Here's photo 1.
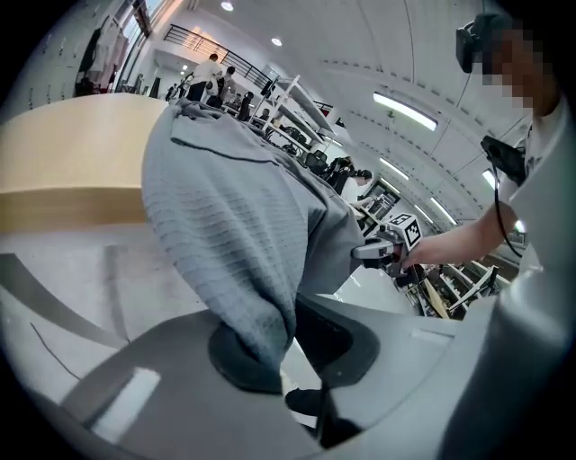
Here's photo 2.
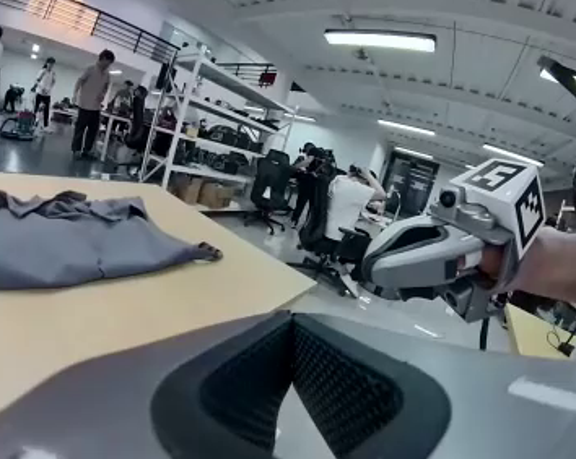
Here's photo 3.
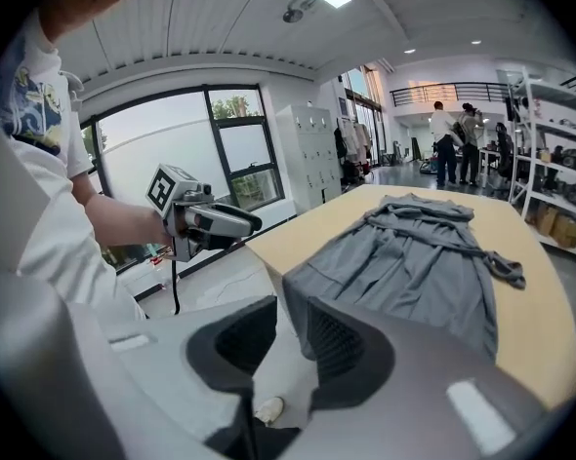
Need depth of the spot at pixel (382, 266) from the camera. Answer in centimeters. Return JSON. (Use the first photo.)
{"value_cm": 32}
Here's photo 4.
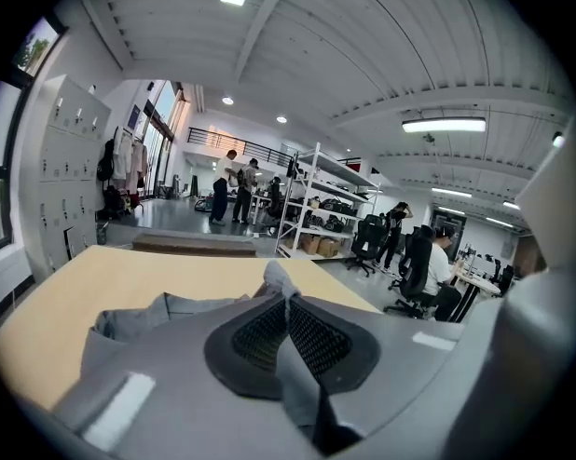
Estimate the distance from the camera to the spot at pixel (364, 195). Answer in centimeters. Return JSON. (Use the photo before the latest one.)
{"value_cm": 81}
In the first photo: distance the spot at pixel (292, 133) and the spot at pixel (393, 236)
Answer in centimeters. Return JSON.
{"value_cm": 307}
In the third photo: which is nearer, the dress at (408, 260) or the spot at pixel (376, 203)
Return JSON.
{"value": "dress at (408, 260)"}
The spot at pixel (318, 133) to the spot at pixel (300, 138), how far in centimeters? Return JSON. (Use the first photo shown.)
{"value_cm": 70}
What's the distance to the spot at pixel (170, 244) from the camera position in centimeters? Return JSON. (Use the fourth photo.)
{"value_cm": 157}
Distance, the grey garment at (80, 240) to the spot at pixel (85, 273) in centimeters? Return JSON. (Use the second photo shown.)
{"value_cm": 12}
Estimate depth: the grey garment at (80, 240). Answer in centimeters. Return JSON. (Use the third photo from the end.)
{"value_cm": 44}
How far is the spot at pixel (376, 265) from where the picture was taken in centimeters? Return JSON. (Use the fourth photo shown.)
{"value_cm": 299}
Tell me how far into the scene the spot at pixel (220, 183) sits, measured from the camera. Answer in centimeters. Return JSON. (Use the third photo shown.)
{"value_cm": 213}
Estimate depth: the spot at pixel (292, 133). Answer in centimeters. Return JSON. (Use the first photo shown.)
{"value_cm": 256}
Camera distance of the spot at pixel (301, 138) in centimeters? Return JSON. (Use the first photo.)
{"value_cm": 286}
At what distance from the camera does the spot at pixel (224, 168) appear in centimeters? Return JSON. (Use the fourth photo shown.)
{"value_cm": 259}
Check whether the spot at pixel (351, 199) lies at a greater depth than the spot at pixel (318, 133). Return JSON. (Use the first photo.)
{"value": false}
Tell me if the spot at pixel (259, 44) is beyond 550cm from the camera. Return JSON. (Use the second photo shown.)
{"value": false}
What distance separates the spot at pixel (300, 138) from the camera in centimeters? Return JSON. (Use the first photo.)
{"value_cm": 283}
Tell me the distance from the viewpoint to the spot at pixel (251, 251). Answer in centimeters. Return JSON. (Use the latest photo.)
{"value_cm": 213}
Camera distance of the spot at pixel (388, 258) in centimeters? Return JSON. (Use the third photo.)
{"value_cm": 31}
